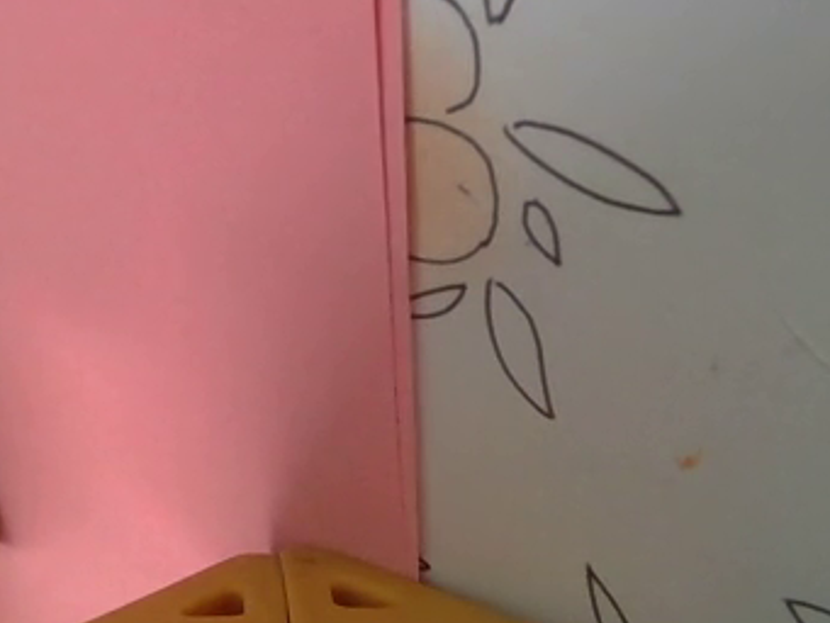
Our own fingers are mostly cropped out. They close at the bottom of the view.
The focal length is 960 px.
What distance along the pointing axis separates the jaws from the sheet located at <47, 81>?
0.011m

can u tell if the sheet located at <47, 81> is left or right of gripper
Left

